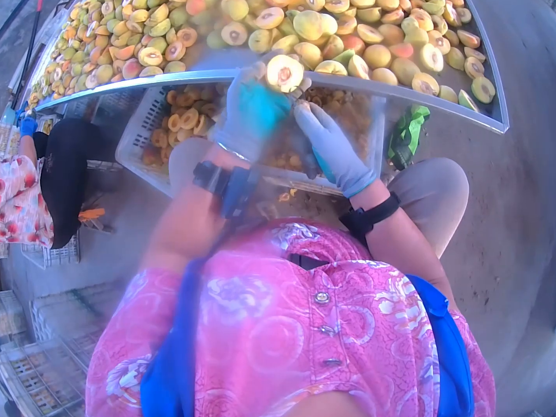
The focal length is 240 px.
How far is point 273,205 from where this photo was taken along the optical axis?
80.0 centimetres

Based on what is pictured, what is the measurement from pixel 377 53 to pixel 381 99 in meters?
0.156

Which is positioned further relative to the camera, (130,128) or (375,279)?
(130,128)

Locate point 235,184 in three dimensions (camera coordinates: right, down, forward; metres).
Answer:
(-0.054, -0.031, 0.304)

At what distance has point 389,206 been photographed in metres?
0.309

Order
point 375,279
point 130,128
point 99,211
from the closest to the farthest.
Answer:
point 375,279
point 130,128
point 99,211

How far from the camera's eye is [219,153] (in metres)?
0.315

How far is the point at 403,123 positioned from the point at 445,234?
32.9cm

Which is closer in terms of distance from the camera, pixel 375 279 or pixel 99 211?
pixel 375 279

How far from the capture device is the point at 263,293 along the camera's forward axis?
0.648 ft

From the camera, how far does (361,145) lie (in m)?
0.614

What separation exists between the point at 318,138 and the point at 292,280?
0.185 meters

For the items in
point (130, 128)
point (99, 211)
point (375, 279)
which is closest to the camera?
point (375, 279)

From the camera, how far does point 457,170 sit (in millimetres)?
308

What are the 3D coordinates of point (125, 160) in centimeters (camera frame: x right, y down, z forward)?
(-51.2, -16.1, 67.6)

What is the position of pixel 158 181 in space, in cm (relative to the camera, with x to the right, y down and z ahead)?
(-35.0, -7.8, 63.5)

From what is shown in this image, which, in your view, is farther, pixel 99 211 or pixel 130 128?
pixel 99 211

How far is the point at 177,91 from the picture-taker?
2.491 ft

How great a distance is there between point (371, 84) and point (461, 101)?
7.98 inches

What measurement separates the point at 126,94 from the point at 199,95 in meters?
0.511

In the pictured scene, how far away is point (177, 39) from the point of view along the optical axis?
1.520ft

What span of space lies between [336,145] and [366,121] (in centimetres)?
40.4

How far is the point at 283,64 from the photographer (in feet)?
1.020
